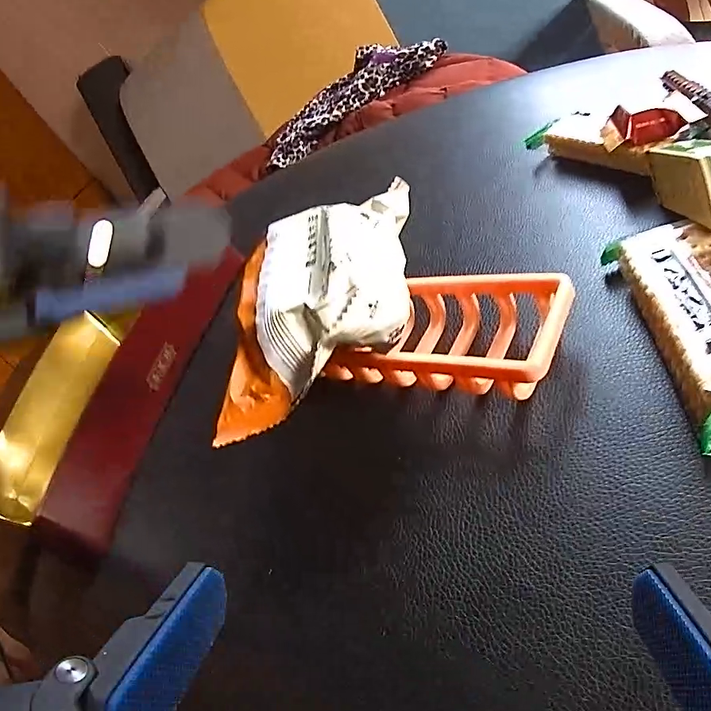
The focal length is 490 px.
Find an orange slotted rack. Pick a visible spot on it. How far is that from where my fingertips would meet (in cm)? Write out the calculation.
Where the fingertips would meet: pixel (431, 558), depth ≈ 12.9 cm
Orange slotted rack: pixel (418, 365), depth ≈ 18.8 cm
Forward = object depth - fingertip depth = 18.8 - 12.9 = 5.9 cm
Right of the fingertips ≈ -0.5 cm
Down from the fingertips ≈ -5.9 cm
Total distance = sqrt(forward^2 + right^2 + down^2) = sqrt(5.9^2 + (-0.5)^2 + (-5.9)^2) = 8.4 cm
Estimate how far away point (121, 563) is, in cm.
24.2
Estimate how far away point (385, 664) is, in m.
0.15
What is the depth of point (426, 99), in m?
0.53
